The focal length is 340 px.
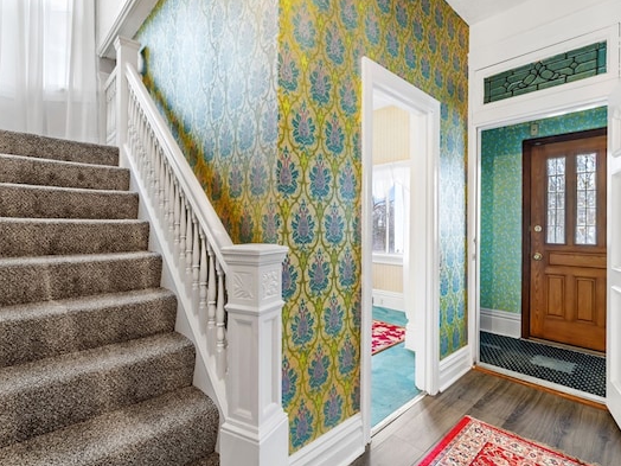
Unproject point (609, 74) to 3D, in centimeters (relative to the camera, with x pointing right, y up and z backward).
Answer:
(200, 106, -219)

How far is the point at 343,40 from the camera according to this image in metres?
1.79

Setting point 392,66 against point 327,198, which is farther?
point 392,66

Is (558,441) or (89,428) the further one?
(558,441)

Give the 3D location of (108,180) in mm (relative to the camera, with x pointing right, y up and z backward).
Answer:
(-1493, 389, -2630)

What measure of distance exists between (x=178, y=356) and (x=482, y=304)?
3496 mm

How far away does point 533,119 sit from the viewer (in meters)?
2.61

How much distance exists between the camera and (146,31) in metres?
2.92

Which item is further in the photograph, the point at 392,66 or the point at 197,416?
the point at 392,66

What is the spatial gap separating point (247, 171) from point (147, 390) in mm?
1088

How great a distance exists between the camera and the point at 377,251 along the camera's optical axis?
4.97 metres

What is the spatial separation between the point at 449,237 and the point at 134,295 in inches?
88.3

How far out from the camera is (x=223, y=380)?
156 centimetres

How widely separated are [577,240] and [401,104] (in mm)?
2431

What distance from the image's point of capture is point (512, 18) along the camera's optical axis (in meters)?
2.63

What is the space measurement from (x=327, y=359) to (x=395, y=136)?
370 centimetres

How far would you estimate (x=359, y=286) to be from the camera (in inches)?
74.8

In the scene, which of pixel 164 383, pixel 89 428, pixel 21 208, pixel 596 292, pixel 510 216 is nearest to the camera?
pixel 89 428

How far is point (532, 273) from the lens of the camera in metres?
3.61

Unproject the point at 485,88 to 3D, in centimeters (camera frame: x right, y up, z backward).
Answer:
(149, 123, -283)

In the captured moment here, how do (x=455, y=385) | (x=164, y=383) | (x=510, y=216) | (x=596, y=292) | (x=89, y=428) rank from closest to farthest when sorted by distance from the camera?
(x=89, y=428)
(x=164, y=383)
(x=455, y=385)
(x=596, y=292)
(x=510, y=216)

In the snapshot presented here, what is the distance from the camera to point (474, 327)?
9.60ft

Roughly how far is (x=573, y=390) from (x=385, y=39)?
109 inches
